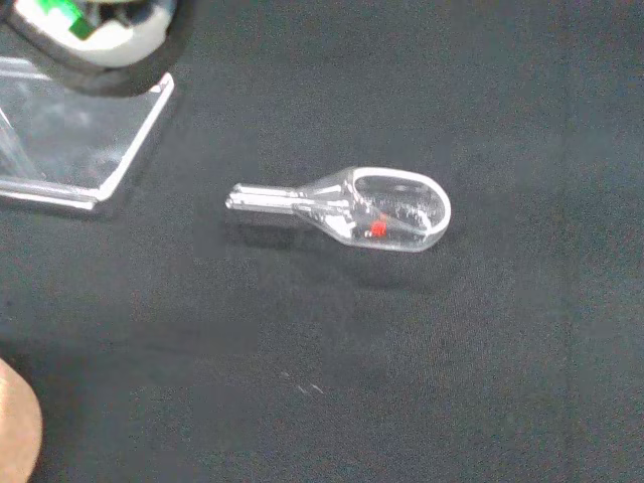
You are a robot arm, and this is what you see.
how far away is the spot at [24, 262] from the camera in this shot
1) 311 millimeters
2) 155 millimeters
1)

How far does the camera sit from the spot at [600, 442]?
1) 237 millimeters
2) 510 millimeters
1)

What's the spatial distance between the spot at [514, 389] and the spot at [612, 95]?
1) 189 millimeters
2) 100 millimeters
1)

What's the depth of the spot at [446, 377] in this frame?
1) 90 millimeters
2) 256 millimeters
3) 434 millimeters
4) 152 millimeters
2)

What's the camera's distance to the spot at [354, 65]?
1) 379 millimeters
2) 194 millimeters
1)

